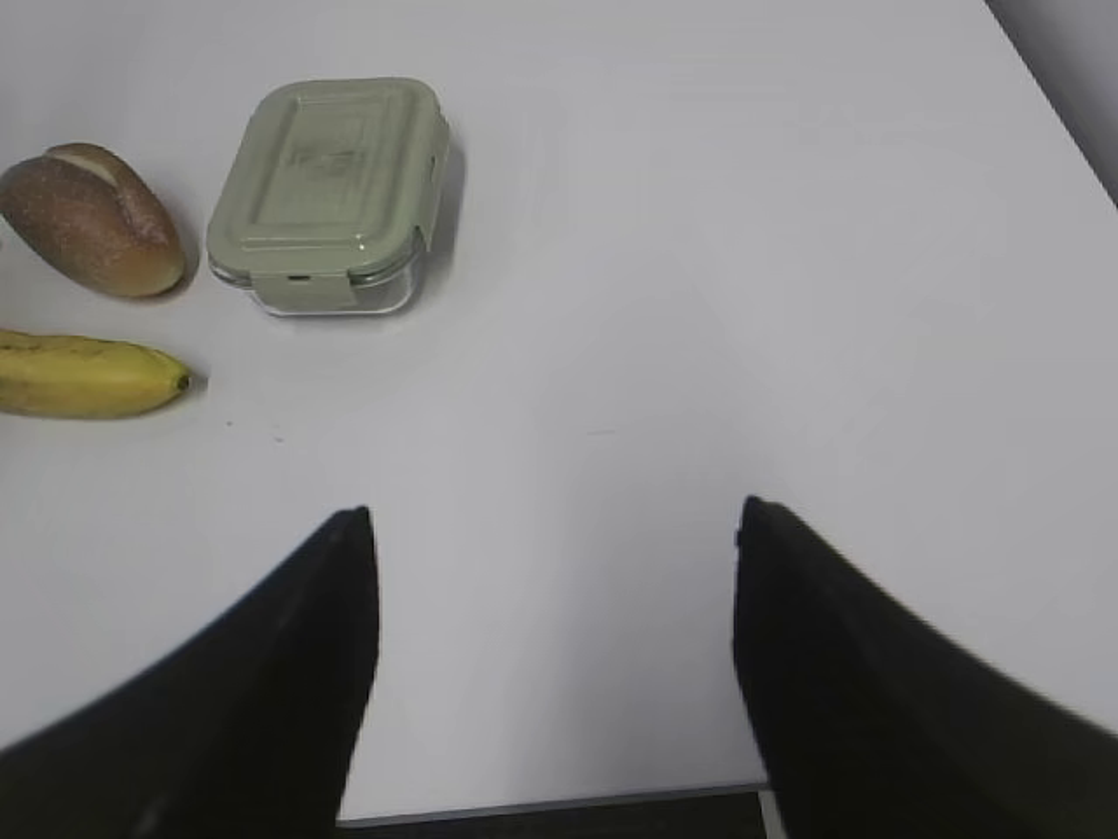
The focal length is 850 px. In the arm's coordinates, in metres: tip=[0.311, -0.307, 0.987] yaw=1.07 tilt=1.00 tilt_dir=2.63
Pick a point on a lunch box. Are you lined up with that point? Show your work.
Lunch box: at (325, 187)
Spot straight below the gripper: (542, 800)
Offset right in the image ≈ -0.103 m
Offset up in the image ≈ 0.266 m
Image right, in the arm's axes = (cos(yaw), sin(yaw)) = (cos(1.07), sin(1.07)) = (0.480, 0.877)
Image up, in the arm's axes = (-sin(yaw), cos(yaw)) = (-0.877, 0.480)
Move = offset right × image right + offset up × image up = -0.103 × (0.480, 0.877) + 0.266 × (-0.877, 0.480) = (-0.283, 0.037) m
Target = tip + move = (0.311, -0.307) + (-0.283, 0.037) = (0.028, -0.270) m
Length of the move = √((-0.283)² + 0.037²) = 0.285 m
Lined up (within 0.02 m)? 0.285 ≥ 0.02, so no
